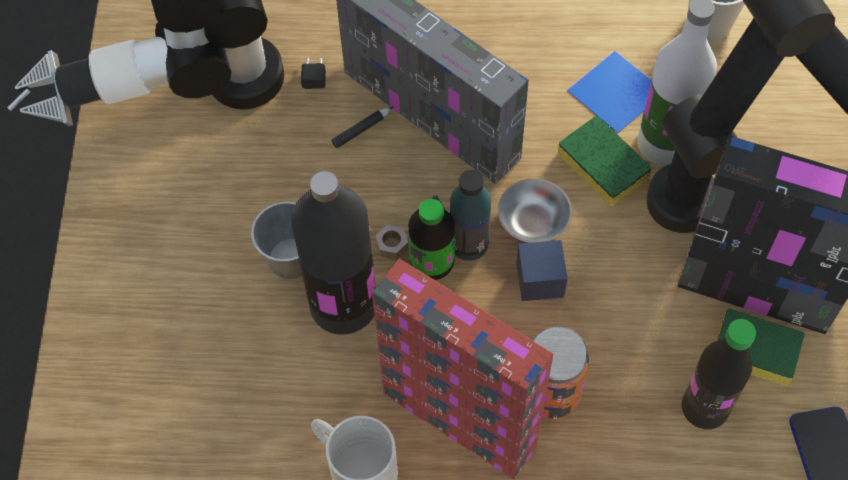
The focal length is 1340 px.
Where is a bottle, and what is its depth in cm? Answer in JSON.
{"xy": [720, 377], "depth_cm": 151.9}
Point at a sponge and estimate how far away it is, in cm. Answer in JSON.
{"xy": [769, 347], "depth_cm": 166.5}
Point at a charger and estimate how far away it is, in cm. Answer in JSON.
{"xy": [313, 75], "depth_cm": 187.5}
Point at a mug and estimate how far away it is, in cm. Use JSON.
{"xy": [358, 449], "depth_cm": 164.0}
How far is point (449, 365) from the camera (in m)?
1.44
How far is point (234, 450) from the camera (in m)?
1.65
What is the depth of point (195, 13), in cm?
167.7
